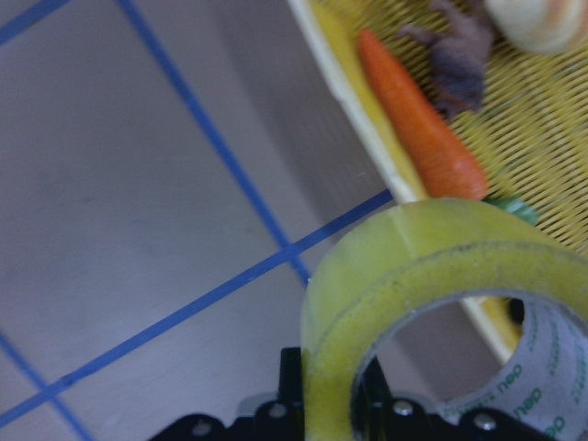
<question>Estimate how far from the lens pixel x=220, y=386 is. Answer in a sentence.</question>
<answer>I'd estimate 0.364 m.</answer>
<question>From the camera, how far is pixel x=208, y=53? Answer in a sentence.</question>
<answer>It's about 0.307 m away.</answer>
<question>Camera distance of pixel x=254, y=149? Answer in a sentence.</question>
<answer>It's about 0.323 m away.</answer>
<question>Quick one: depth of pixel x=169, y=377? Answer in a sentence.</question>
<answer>It's 0.359 m away.</answer>
